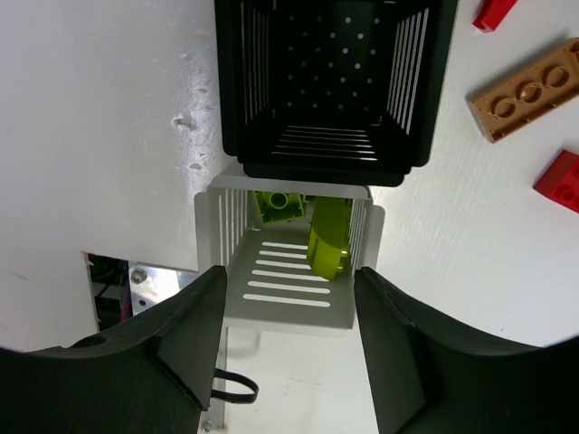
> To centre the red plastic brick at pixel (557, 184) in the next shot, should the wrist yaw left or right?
right
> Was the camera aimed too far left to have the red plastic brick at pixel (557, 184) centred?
yes
